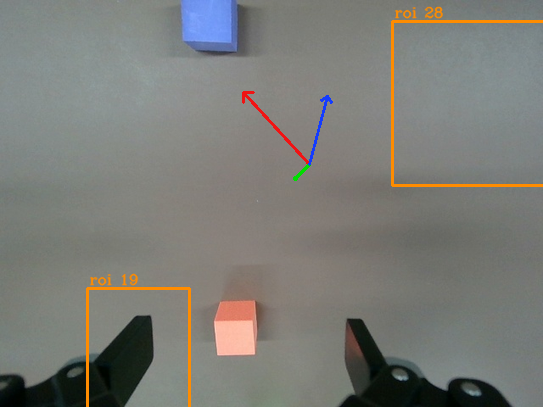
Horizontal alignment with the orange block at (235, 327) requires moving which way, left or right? left
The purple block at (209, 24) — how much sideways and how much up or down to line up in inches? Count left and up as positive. 2.5, 9.8
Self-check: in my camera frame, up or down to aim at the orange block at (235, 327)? down
